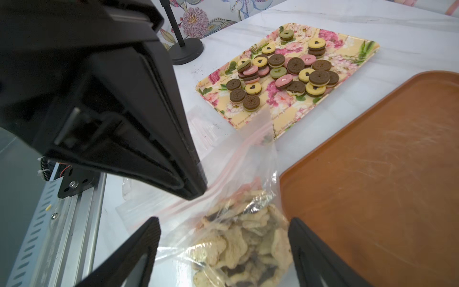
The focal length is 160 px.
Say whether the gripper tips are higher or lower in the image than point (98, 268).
Higher.
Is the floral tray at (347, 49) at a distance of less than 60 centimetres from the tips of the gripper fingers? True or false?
True.
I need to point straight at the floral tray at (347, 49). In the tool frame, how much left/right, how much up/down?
Right 24.0 centimetres, up 9.1 centimetres.
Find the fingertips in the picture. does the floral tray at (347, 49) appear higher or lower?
Higher.
